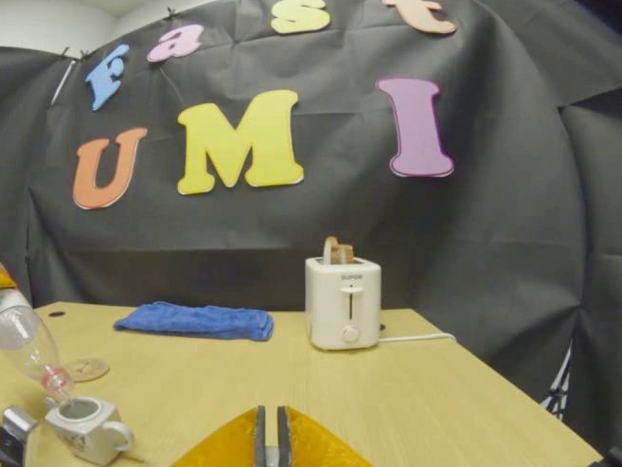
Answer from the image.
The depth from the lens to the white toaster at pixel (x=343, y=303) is 49 cm.
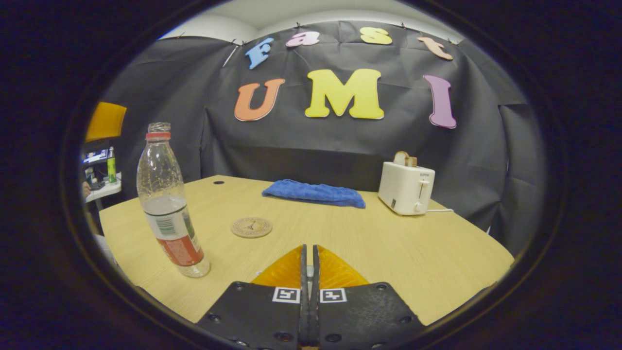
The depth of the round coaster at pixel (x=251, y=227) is 31 cm.
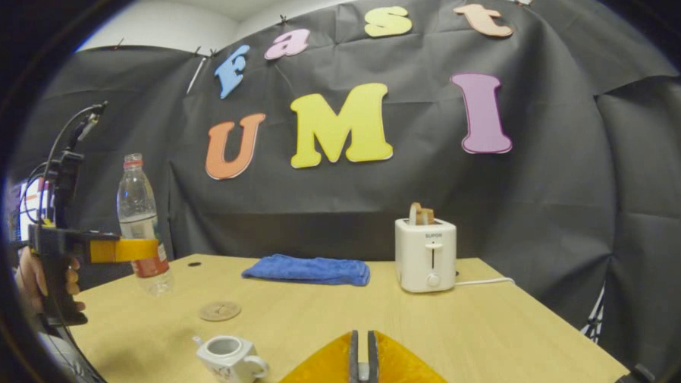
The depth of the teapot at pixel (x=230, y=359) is 18 cm.
